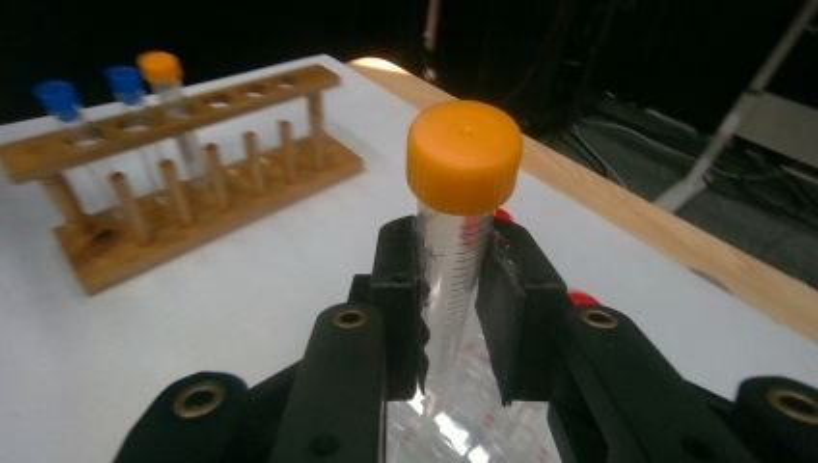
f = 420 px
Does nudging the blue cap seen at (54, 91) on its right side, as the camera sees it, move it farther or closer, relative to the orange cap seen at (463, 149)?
Farther
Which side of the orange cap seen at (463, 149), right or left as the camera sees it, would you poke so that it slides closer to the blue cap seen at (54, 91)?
Right
